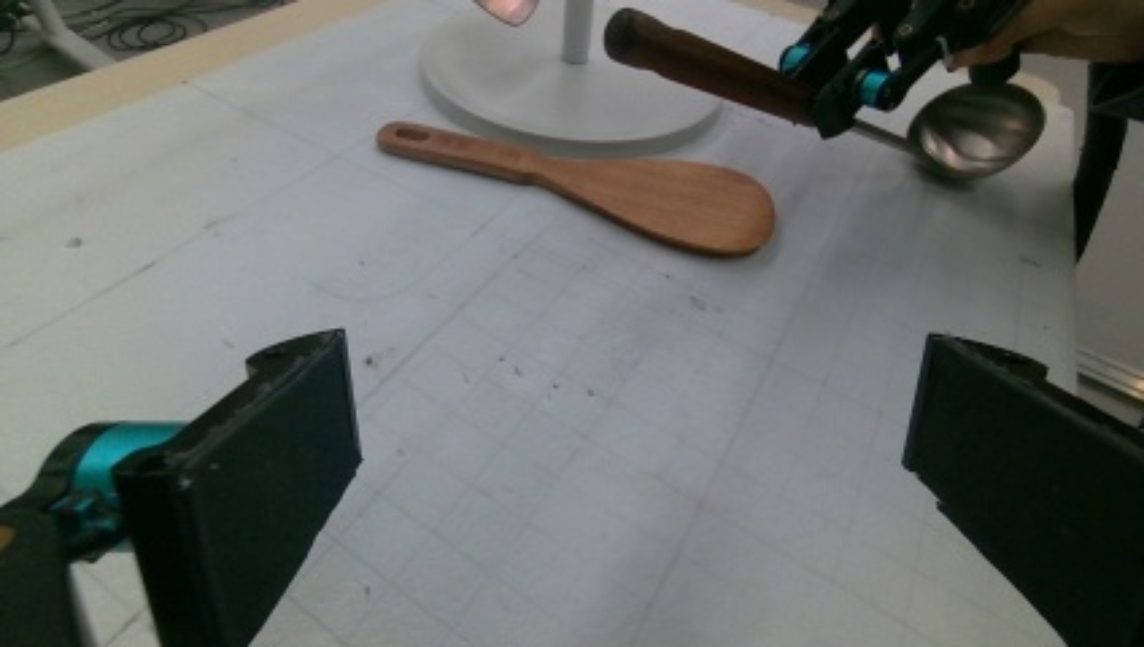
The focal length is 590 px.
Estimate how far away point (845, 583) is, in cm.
18.9
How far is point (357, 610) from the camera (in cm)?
17.1
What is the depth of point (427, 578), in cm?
17.9
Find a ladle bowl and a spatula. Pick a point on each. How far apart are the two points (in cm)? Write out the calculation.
Ladle bowl: at (975, 130), depth: about 35.2 cm
Spatula: at (635, 195), depth: about 30.9 cm
Offset in the image plane: about 21.8 cm
Depth offset = 35.2 - 30.9 = 4.3 cm
Distance = sqrt(offset in the image plane^2 + depth offset^2) = sqrt(21.8^2 + 4.3^2) = 22.2 cm
